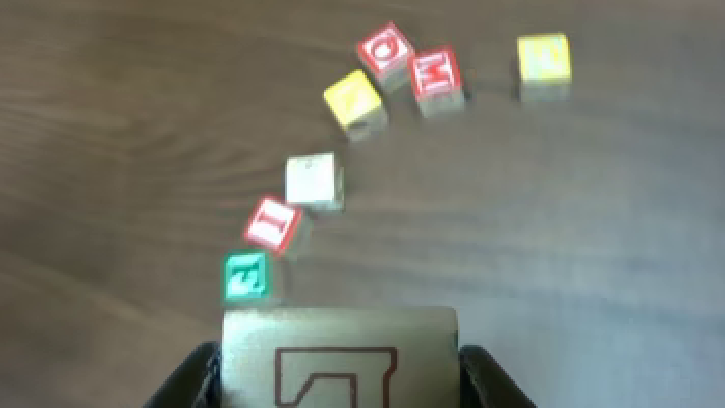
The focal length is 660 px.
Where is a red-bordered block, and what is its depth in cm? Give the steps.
Pixel: (383, 49)
Endpoints: (373, 35), (406, 81)
Apparent size = sqrt((406 - 373)^2 + (81 - 35)^2) = 57 px
Actual size ≈ 3.8 cm
Depth = focal length * actual size / apparent size = 660 * 3.8 / 57 = 44.0 cm
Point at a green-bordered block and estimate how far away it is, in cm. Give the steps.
Pixel: (253, 278)
Endpoints: (225, 276), (277, 276)
Apparent size = 277 - 225 = 52 px
Actual size ≈ 3.3 cm
Depth = focal length * actual size / apparent size = 660 * 3.3 / 52 = 41.9 cm
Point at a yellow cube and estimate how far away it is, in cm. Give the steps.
Pixel: (353, 98)
Endpoints: (340, 80), (373, 131)
Apparent size = sqrt((373 - 340)^2 + (131 - 80)^2) = 61 px
Actual size ≈ 4.0 cm
Depth = focal length * actual size / apparent size = 660 * 4.0 / 61 = 43.3 cm
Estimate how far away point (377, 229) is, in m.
0.423
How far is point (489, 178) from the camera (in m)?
0.417
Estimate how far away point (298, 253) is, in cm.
42.3
